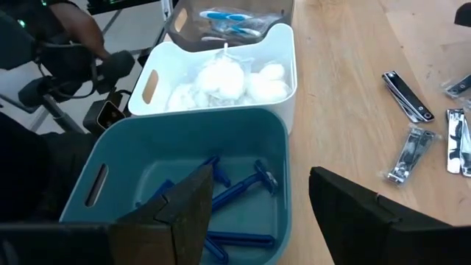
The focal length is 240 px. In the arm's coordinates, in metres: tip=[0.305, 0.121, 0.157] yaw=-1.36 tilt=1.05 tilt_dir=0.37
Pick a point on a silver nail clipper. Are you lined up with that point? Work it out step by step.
Silver nail clipper: at (419, 114)
Where the gripper would land if lowered straight down: (290, 249)
Offset right in the picture ≈ 0.167 m
Offset up in the picture ≈ 0.134 m
Picture right, in the arm's axes = (cos(yaw), sin(yaw)) = (cos(-1.36), sin(-1.36)) = (0.209, -0.978)
Picture up, in the arm's axes = (-sin(yaw), cos(yaw)) = (0.978, 0.209)
Move = offset right × picture right + offset up × picture up = 0.167 × (0.209, -0.978) + 0.134 × (0.978, 0.209) = (0.166, -0.135) m
Target = tip + move = (0.305, 0.121) + (0.166, -0.135) = (0.471, -0.014) m
Distance to move = √(0.166² + (-0.135)²) = 0.214 m
Lined up (within 0.02 m)? 0.214 ≥ 0.02, so no
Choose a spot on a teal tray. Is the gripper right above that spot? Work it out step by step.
Teal tray: at (152, 147)
Where the gripper would land if lowered straight down: (290, 249)
Offset right in the picture ≈ -0.151 m
Offset up in the picture ≈ 0.117 m
Picture right, in the arm's axes = (cos(yaw), sin(yaw)) = (cos(-1.36), sin(-1.36)) = (0.209, -0.978)
Picture up, in the arm's axes = (-sin(yaw), cos(yaw)) = (0.978, 0.209)
Move = offset right × picture right + offset up × picture up = -0.151 × (0.209, -0.978) + 0.117 × (0.978, 0.209) = (0.083, 0.172) m
Target = tip + move = (0.305, 0.121) + (0.083, 0.172) = (0.388, 0.293) m
Distance to move = √(0.083² + 0.172²) = 0.191 m
Lined up (within 0.02 m)? 0.191 ≥ 0.02, so no
